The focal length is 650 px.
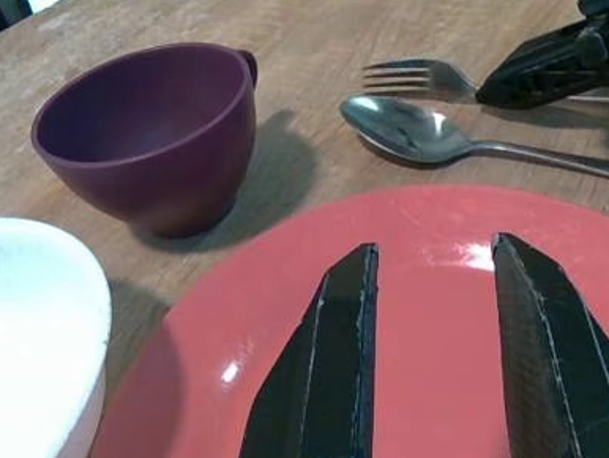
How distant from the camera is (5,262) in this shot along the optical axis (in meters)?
0.260

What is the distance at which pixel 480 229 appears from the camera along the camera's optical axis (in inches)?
10.04

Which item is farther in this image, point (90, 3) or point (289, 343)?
point (90, 3)

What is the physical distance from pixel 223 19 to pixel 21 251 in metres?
0.302

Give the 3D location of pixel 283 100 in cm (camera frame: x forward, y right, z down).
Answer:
(39.1, -1.3, -8.0)

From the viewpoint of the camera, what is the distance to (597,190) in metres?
0.279

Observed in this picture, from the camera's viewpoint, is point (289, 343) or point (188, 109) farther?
point (188, 109)

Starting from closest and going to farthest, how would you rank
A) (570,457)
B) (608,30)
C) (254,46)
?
1. (570,457)
2. (608,30)
3. (254,46)

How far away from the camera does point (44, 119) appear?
298 millimetres

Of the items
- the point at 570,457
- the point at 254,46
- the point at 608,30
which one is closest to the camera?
the point at 570,457

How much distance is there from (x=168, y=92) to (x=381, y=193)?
0.123 meters

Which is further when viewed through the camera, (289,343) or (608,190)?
(608,190)

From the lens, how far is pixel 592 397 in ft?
0.223

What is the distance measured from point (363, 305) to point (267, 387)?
0.017 meters

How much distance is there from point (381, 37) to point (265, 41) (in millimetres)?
84

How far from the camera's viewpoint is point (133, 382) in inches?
9.51

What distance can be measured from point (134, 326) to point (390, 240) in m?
0.113

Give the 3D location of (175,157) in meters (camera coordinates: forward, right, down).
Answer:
(0.263, -0.051, -0.030)

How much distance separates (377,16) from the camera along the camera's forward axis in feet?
1.480

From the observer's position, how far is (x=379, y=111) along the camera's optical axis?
33.9 cm

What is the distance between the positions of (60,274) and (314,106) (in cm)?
18.8

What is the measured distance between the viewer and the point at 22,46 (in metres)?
0.526

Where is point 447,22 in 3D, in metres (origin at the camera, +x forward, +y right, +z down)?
(0.425, 0.098, -0.143)
